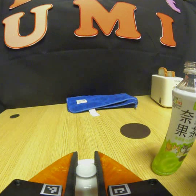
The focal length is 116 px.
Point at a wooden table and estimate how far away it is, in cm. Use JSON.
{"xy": [26, 139], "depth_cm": 32.3}
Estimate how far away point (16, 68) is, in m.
0.526
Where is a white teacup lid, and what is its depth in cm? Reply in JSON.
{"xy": [86, 181], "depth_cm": 9.1}
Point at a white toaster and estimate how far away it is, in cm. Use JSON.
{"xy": [164, 88], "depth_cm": 45.5}
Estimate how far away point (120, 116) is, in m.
0.452
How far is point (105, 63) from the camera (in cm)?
57.1
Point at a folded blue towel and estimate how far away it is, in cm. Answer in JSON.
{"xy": [102, 102], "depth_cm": 56.1}
